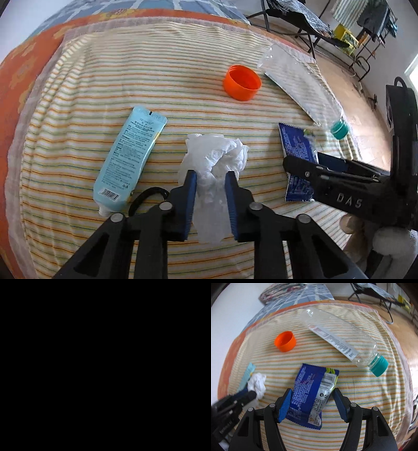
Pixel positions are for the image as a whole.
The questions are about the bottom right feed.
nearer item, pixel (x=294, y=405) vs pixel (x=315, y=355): pixel (x=294, y=405)
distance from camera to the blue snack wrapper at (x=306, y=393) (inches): 4.2
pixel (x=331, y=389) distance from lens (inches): 4.2
